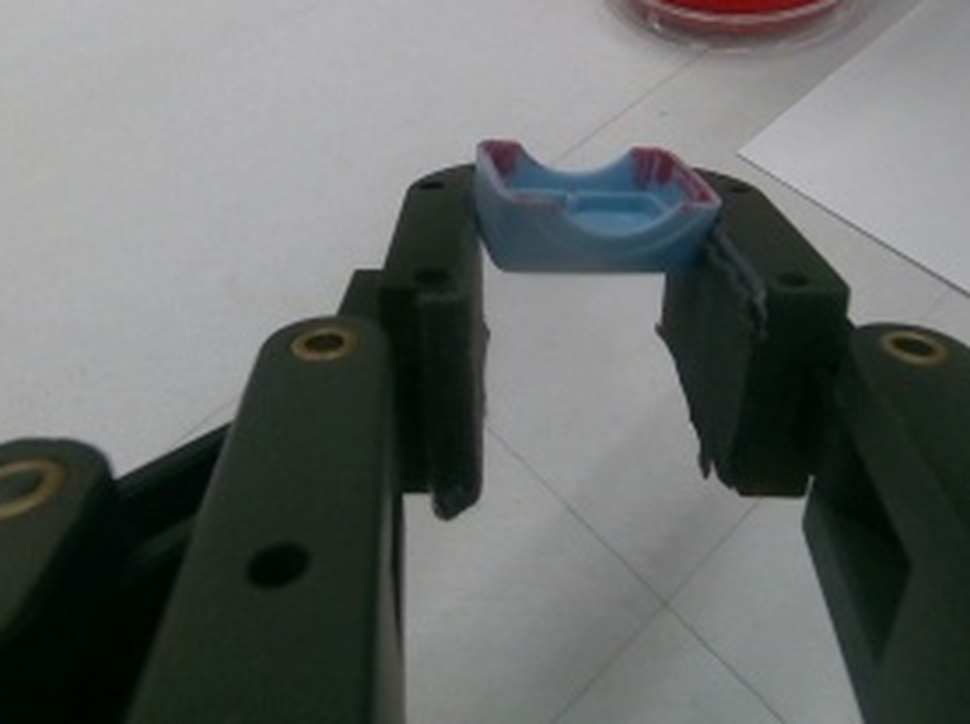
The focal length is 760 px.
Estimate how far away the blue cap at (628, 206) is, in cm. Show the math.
Real size: about 2.4 cm
Edges: (477, 206), (719, 206)
Size in the image = 719 - 477 = 242 px
Distance = focal length * real size / size in the image = 760 * 2.4 / 242 = 7.5 cm
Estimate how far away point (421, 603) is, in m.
0.14
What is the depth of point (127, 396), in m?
0.17
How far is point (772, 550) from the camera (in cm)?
13.7
